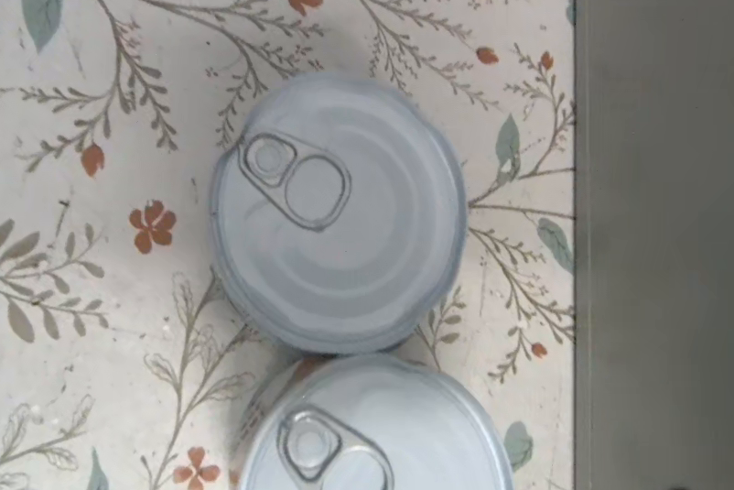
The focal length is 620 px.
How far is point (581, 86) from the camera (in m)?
0.26
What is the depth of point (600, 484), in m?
0.22
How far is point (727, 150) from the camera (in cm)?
18.0
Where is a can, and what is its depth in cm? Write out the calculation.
Location: (338, 230)
Opposite edges: (210, 213), (466, 213)
Span in pixels = 466 - 210 = 256 px
Real span ≈ 7.4 cm
Depth = focal length · real span / span in pixels = 620 · 7.4 / 256 = 17.9 cm
